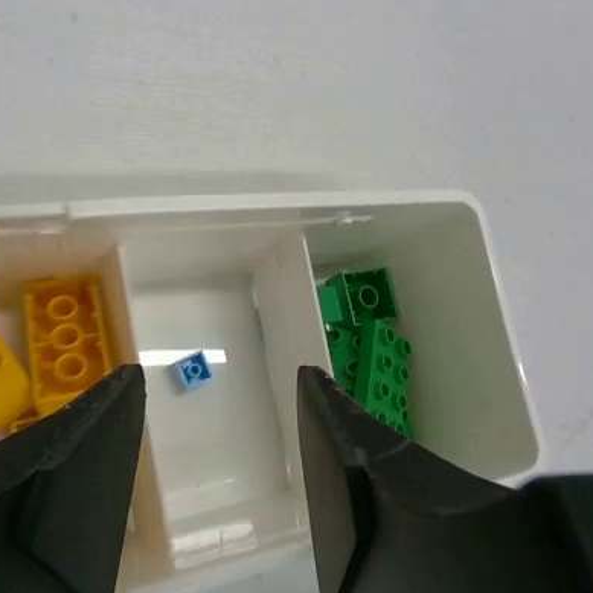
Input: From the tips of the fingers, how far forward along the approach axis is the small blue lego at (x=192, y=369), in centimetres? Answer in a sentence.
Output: Along the gripper's pointing direction, the small blue lego at (x=192, y=369) lies ahead of the fingertips by 8.8 centimetres.
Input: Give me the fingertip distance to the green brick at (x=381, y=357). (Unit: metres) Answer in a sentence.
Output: From the fingertips, the distance to the green brick at (x=381, y=357) comes to 0.180 metres.
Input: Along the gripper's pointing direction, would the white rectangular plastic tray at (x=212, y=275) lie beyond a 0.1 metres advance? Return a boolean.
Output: true
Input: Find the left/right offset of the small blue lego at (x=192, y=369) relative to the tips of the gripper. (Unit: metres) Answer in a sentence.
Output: The lateral move that lines the hand up with the small blue lego at (x=192, y=369) is 0.024 metres left.
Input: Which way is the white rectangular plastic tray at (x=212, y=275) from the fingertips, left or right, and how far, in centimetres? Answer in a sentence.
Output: The lateral offset of the white rectangular plastic tray at (x=212, y=275) from the gripper fingertips is 1.5 centimetres left.
